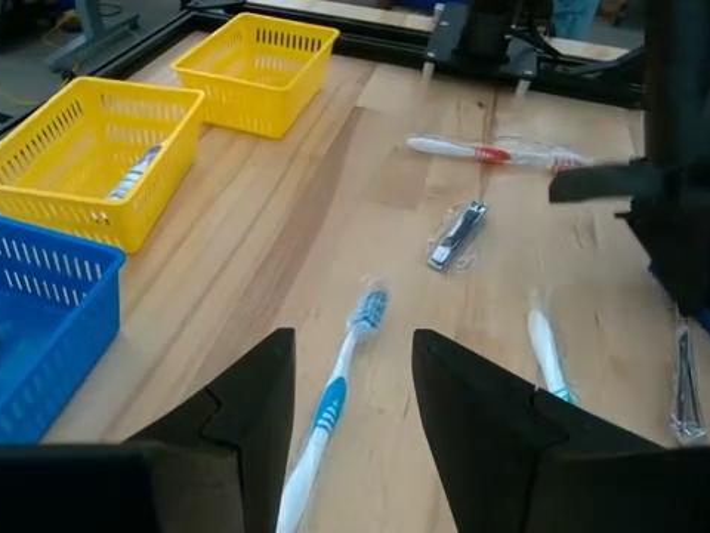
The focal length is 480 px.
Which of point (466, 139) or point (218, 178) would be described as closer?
point (218, 178)

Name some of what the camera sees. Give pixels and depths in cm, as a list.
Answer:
- red-and-white toothbrush (494, 153): 44.5 cm
- blue-and-white toothbrush (337, 400): 25.4 cm

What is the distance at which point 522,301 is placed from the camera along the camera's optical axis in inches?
13.09

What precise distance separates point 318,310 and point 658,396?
205 millimetres

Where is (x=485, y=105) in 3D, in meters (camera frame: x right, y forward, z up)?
(0.139, 0.526, 0.172)

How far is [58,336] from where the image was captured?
0.691ft

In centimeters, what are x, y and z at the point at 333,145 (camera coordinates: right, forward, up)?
(-2.1, 44.2, 11.1)

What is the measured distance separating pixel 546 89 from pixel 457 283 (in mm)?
338

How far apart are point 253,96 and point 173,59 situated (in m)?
0.197

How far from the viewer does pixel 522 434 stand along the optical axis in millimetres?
63

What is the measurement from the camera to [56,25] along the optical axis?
2579 millimetres

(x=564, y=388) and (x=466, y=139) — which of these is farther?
(x=466, y=139)

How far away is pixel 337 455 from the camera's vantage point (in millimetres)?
242

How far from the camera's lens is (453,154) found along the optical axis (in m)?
0.450

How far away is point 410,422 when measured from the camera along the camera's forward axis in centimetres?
26.0

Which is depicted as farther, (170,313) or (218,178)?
(218,178)

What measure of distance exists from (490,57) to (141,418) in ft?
1.694

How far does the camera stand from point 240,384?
0.250 feet
